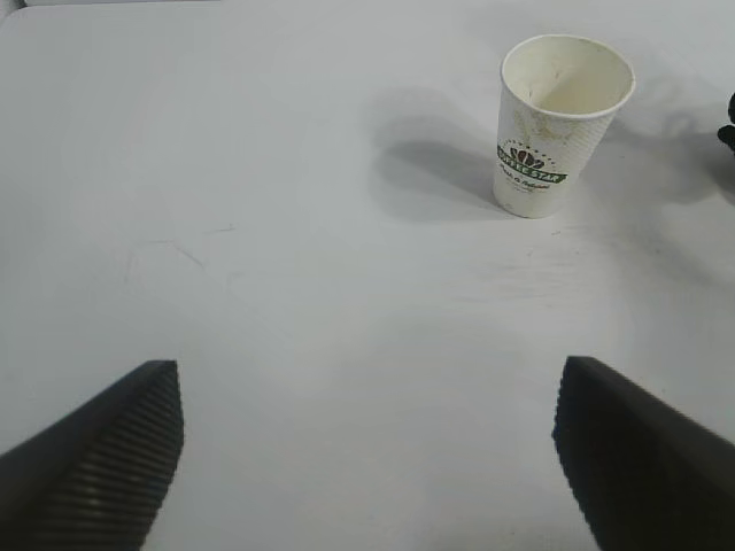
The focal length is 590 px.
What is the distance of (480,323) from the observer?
1.342 feet

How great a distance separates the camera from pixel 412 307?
16.47 inches

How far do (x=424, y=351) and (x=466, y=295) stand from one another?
0.055m

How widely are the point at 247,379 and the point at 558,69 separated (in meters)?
0.305

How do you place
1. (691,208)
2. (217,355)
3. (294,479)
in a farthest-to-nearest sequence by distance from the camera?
(691,208) → (217,355) → (294,479)

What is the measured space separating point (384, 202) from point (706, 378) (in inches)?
10.11

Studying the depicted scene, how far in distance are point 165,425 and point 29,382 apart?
33.0 cm

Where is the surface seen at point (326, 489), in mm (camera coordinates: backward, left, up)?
(-345, 28, -134)

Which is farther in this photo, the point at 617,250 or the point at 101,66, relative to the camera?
the point at 101,66

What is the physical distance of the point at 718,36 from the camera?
60.9 centimetres

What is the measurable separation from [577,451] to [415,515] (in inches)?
9.74

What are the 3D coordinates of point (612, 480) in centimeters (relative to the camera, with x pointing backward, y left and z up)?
(-10.1, -4.0, -3.7)

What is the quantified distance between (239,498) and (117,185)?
0.279 metres

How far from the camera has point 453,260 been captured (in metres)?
0.443

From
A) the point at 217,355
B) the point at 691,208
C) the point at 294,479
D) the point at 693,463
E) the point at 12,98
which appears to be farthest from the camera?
the point at 12,98

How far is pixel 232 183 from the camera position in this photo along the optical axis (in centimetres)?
49.0

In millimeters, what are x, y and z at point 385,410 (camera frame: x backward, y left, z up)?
(-373, -7, -96)

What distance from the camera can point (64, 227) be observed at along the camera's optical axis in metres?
0.460

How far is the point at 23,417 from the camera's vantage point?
0.371 m

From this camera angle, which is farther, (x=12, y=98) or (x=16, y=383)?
(x=12, y=98)

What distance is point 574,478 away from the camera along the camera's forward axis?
0.115 metres

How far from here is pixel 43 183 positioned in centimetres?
48.7

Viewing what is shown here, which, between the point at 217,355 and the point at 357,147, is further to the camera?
the point at 357,147
